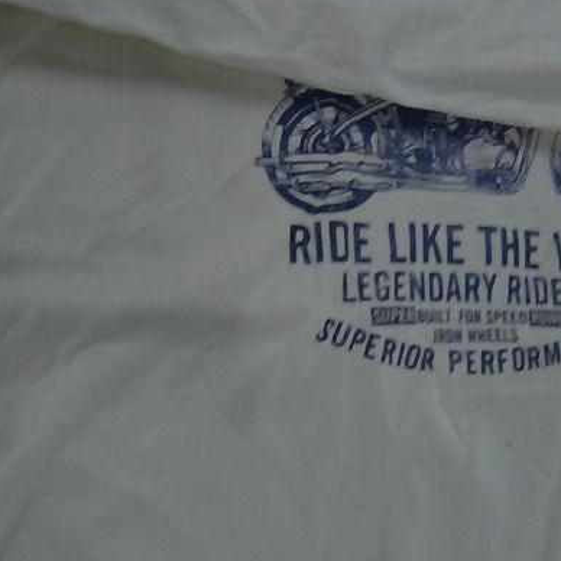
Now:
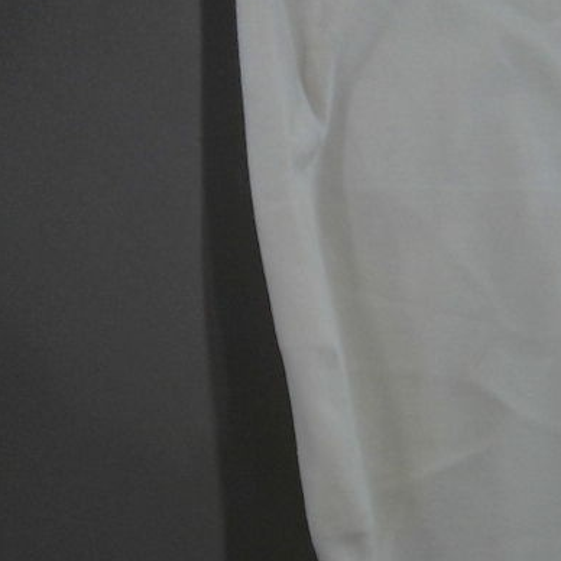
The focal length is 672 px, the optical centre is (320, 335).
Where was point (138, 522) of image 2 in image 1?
out of view
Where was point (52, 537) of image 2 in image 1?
out of view
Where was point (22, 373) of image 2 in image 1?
out of view
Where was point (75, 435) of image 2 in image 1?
out of view
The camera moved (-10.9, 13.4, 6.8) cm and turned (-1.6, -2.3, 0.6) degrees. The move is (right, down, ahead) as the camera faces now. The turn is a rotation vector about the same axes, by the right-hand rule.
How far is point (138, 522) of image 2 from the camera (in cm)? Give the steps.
Same point in image 1: out of view, so can't triangulate
Depth by eye ≈ 16.8 cm
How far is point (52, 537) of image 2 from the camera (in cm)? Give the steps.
Same point in image 1: out of view, so can't triangulate
Depth by eye ≈ 16.5 cm
